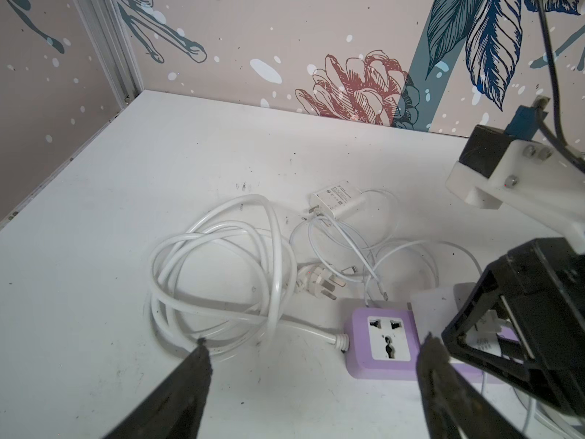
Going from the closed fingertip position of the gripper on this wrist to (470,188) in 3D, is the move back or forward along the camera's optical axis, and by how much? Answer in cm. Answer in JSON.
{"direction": "forward", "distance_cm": 6.1}

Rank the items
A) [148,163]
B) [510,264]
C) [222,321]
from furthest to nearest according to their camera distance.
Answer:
[148,163], [222,321], [510,264]

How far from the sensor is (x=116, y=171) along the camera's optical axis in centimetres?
35.5

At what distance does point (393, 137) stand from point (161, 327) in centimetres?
46.3

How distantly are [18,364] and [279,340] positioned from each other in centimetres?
20.5

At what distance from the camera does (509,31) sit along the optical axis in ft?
1.32

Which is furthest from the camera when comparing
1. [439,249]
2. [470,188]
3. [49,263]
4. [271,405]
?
[439,249]

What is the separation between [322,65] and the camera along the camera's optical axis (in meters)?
0.47

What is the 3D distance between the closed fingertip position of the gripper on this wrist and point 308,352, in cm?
15.1

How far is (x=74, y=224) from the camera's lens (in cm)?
29.8

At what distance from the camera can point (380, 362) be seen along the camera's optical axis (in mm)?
201

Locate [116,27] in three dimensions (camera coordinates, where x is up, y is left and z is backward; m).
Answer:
(0.315, 0.307, -0.451)

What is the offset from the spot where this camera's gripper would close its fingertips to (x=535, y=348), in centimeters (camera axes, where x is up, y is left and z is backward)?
(-0.5, -10.2, -0.8)

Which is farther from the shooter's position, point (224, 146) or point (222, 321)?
point (224, 146)

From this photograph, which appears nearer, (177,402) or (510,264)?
(177,402)

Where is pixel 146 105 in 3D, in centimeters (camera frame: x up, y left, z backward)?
(19.3, 26.1, -46.3)

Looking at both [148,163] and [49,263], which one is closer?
[49,263]

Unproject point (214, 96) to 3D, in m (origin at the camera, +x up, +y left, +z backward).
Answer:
(0.243, 0.163, -0.529)

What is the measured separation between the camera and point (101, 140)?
0.39m

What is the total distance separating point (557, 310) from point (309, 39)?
0.50 m

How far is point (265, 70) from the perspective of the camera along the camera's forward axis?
48.8 centimetres

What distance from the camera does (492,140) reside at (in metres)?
0.15

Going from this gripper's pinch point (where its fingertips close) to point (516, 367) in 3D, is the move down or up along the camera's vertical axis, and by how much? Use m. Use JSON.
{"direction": "down", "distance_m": 0.024}

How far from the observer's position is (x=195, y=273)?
272 millimetres

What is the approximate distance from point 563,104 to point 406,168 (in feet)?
1.33

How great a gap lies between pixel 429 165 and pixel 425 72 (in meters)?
0.18

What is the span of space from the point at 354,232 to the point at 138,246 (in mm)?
253
